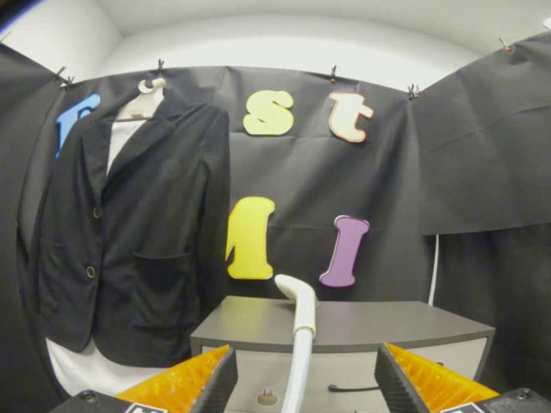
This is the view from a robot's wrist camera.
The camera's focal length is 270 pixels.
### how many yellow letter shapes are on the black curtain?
there are two yellow ones.

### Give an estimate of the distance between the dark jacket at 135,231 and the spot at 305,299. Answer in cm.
32.7 centimeters.

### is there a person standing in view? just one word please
no

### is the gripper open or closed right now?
it's open

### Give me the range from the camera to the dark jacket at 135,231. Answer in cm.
43.3 centimeters.

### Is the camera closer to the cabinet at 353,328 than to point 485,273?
Yep.

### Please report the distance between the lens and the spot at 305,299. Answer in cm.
43.3 centimeters.

